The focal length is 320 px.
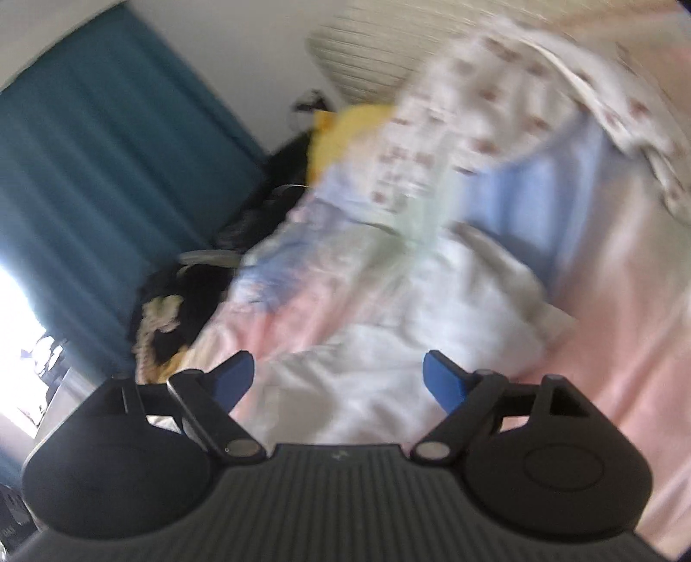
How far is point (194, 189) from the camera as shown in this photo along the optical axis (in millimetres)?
1697

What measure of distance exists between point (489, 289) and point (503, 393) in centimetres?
20.1

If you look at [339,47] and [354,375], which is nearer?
[354,375]

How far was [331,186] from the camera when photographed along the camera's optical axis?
2.462 feet

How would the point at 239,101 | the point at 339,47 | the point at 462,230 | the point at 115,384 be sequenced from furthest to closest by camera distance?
the point at 239,101
the point at 339,47
the point at 462,230
the point at 115,384

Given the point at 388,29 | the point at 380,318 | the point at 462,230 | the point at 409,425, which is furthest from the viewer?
the point at 388,29

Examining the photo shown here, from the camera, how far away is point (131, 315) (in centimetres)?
150.7

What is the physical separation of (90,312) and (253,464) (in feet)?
6.077

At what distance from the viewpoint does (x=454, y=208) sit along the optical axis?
0.377m

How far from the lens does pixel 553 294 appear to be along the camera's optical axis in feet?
0.816

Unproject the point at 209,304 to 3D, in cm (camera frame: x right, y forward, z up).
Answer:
(-55.5, 131.2, -11.0)

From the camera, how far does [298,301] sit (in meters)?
0.599

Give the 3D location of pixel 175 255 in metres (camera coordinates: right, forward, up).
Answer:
(-0.913, 1.645, 0.131)

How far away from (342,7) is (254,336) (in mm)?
1101

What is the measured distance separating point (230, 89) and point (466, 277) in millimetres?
1870

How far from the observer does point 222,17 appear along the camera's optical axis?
1119mm

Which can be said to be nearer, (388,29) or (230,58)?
(388,29)

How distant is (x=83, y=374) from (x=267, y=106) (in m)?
1.663

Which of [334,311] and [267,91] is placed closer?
[334,311]

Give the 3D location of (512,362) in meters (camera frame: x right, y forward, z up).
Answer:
(0.141, 0.227, -0.067)

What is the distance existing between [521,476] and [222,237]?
1.825 m

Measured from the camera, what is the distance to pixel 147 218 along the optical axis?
153.7 cm

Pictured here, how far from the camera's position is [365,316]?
45.9 cm
